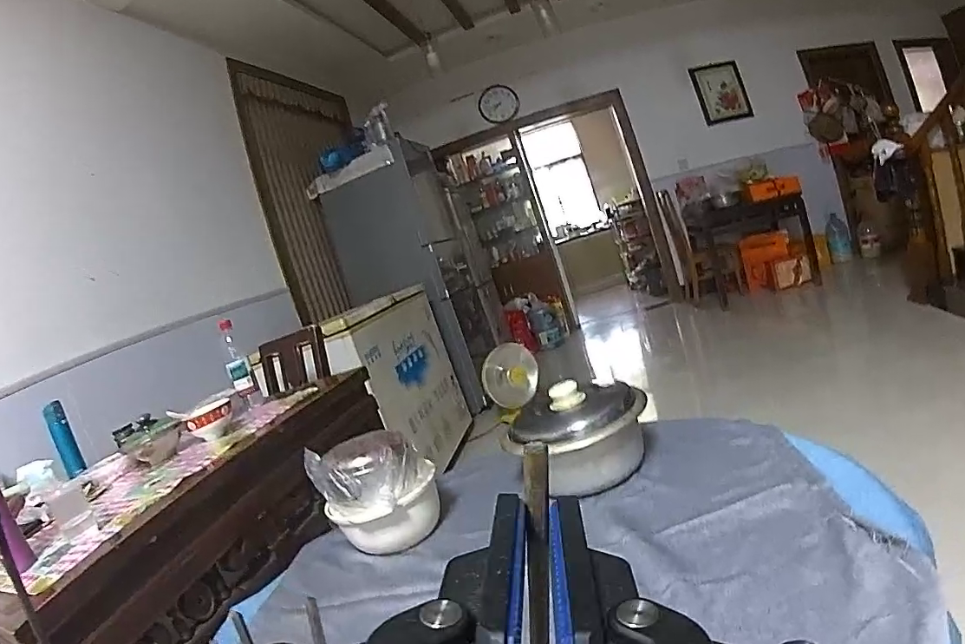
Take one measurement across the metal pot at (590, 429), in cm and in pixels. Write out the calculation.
Physical size ≈ 19.3 cm
Edge pixels: (507, 435), (643, 440)
Size in the image = √((643 - 507)² + (440 - 435)²) = 136 px
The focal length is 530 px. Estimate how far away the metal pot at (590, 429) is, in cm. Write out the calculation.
Depth = focal length · physical size / size in the image = 530 · 19.3 / 136 = 75.2 cm
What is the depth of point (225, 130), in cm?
230.0
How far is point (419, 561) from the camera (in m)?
0.684
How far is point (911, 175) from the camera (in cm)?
231.5
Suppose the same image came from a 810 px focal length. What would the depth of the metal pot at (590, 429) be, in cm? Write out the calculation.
Depth = focal length · physical size / size in the image = 810 · 19.3 / 136 = 114.9 cm
